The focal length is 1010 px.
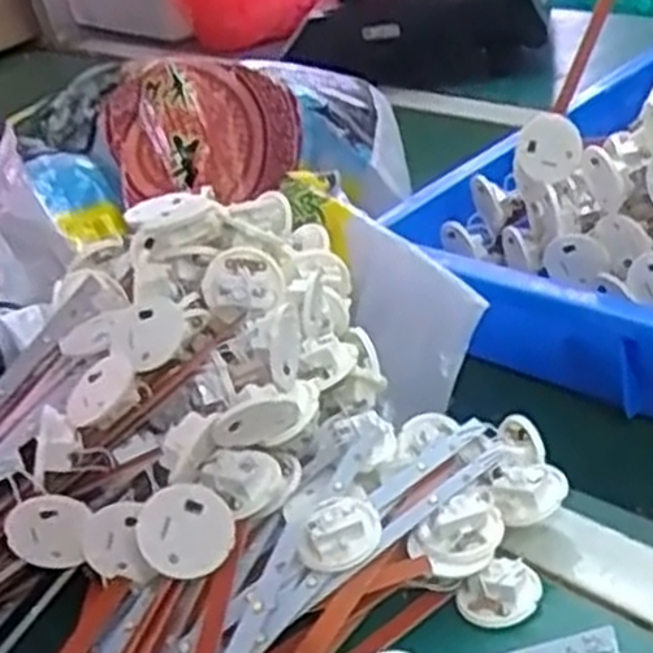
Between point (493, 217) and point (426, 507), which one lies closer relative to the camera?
point (426, 507)

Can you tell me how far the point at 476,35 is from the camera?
112.8 cm

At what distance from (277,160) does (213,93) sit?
67 mm

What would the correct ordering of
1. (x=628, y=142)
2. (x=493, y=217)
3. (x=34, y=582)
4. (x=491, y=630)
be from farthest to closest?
1. (x=493, y=217)
2. (x=628, y=142)
3. (x=34, y=582)
4. (x=491, y=630)

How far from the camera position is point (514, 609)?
1.430ft

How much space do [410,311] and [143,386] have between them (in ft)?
0.510

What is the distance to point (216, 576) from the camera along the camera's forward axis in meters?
0.426

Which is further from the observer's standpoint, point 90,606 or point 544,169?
point 544,169

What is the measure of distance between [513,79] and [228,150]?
1.702 feet

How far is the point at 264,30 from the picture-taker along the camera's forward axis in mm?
1537

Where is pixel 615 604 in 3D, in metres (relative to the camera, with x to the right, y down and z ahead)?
(0.130, 0.125, 0.436)

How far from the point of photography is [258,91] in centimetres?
76.0

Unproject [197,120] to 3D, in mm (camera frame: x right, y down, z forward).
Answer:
(-86, -141, 721)

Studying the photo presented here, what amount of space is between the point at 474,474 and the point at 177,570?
138 mm

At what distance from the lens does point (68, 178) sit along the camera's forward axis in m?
0.773

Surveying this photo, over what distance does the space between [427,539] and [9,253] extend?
0.422 m

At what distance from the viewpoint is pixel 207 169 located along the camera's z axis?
0.714m

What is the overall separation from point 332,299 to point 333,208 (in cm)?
7.8

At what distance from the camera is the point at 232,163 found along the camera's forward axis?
75.6 cm

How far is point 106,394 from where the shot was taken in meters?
0.481

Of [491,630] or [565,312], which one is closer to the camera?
[491,630]

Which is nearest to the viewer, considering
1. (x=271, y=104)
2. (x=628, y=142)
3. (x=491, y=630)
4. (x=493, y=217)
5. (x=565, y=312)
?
(x=491, y=630)

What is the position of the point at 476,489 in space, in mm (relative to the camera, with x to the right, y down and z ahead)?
(69, 75, 455)
